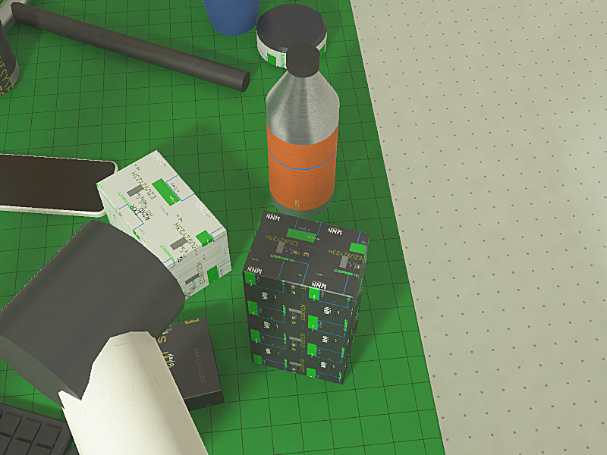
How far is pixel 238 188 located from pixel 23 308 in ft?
1.83

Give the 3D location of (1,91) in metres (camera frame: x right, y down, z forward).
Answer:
(-0.351, -0.158, 0.947)

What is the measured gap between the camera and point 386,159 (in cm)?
172.2

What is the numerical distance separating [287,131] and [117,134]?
264mm

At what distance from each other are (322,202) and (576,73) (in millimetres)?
1223

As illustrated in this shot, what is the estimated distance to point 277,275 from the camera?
631 mm

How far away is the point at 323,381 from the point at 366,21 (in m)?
1.36

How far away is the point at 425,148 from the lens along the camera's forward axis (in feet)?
5.71

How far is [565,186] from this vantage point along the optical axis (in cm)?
168.6

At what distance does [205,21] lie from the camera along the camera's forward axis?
3.388ft

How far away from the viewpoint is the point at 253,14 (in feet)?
3.28

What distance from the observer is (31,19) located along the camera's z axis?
3.293 ft

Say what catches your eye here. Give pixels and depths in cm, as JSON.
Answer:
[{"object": "can", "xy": [289, 32], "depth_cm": 97.3}, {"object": "box", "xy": [167, 221], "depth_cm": 77.0}]

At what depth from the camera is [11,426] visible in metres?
0.72

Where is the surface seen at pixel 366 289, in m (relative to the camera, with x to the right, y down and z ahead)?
(0.063, 0.062, 0.818)

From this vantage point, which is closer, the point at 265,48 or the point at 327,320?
the point at 327,320

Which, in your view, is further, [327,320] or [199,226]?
[199,226]

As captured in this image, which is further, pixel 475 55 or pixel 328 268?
pixel 475 55
